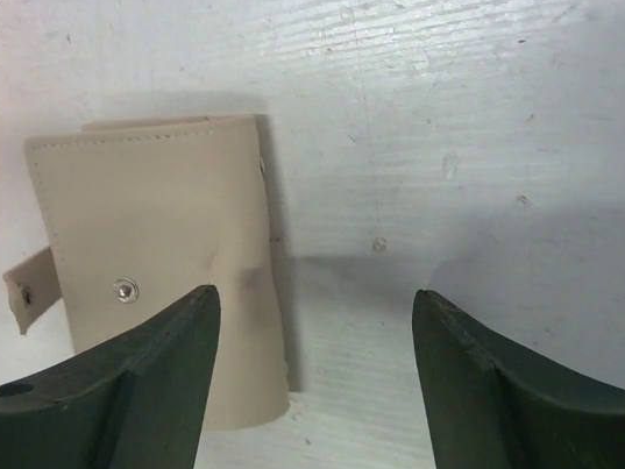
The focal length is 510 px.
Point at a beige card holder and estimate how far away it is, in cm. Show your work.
Location: (148, 185)
Opposite edges: (9, 295), (270, 263)
Size in pixels = sqrt((270 - 9)^2 + (295 - 263)^2) = 263 px
Actual size: about 8.8 cm
Distance from the camera = focal length * actual size / size in pixels = 510 * 8.8 / 263 = 17.1 cm
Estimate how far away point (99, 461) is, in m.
0.069
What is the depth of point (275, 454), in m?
0.205
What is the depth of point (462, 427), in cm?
9.7
